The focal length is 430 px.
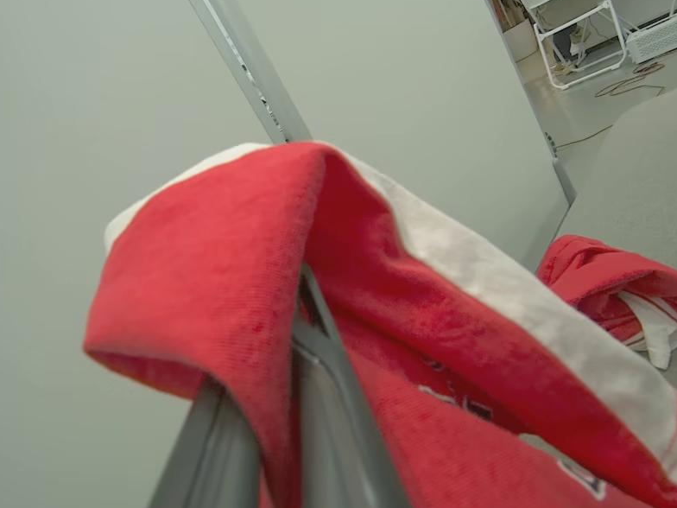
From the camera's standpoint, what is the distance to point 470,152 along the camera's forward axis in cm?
114.0

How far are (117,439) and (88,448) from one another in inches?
1.28

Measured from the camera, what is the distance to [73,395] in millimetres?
429

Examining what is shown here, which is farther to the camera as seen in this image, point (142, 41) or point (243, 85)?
point (243, 85)

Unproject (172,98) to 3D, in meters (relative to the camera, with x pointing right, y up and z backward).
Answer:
(-0.233, 0.223, -0.562)

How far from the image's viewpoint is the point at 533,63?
404.0 cm

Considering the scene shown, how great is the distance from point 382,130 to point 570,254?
48.2 centimetres

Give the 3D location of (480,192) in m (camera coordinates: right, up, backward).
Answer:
(0.357, 0.159, -1.138)

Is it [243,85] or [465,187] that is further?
[465,187]

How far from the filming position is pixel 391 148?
35.93 inches

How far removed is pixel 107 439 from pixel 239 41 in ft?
2.01

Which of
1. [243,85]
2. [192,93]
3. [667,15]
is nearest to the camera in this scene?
[192,93]

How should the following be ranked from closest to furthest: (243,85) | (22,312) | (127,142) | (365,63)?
1. (22,312)
2. (127,142)
3. (243,85)
4. (365,63)

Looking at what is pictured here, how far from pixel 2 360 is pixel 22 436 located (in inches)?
3.29

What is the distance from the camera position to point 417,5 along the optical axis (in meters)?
1.08

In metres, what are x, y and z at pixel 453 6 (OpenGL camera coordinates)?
(0.318, 0.690, -1.210)

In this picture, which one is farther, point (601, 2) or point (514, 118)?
point (601, 2)

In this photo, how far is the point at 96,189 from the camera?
18.53 inches

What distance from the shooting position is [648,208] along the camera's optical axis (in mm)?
727

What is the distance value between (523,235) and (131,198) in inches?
42.94

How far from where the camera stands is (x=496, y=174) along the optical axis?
1214 millimetres

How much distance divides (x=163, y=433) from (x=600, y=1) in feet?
11.72

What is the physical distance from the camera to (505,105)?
1327 mm
